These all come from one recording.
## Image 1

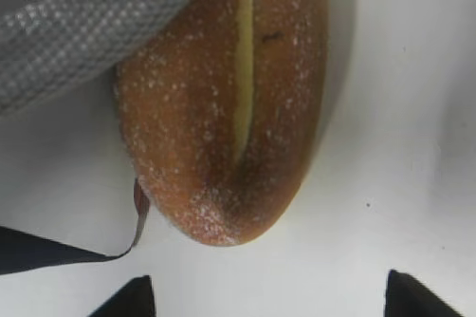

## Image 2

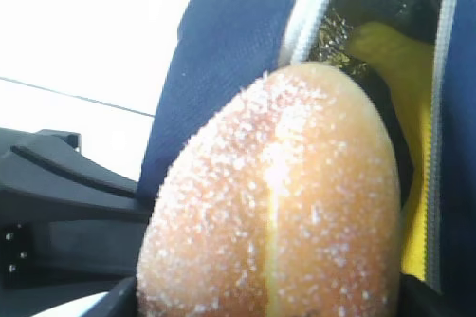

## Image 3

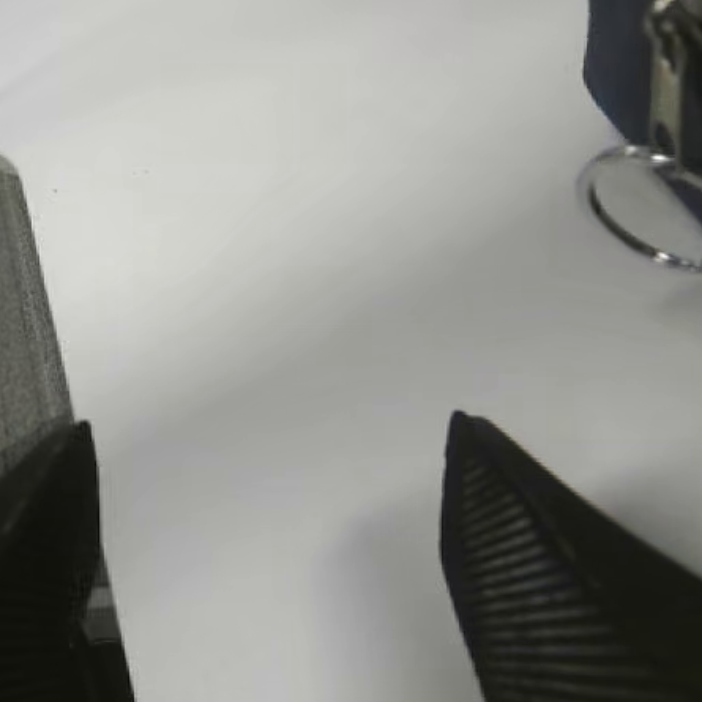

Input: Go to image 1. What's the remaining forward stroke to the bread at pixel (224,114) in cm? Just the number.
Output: 3.1
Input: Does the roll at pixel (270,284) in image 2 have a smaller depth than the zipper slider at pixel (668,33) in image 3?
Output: yes
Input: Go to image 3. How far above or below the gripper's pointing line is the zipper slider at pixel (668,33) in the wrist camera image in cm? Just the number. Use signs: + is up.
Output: 6.3
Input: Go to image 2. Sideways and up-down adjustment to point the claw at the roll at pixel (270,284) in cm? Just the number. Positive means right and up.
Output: [0.0, 2.4]
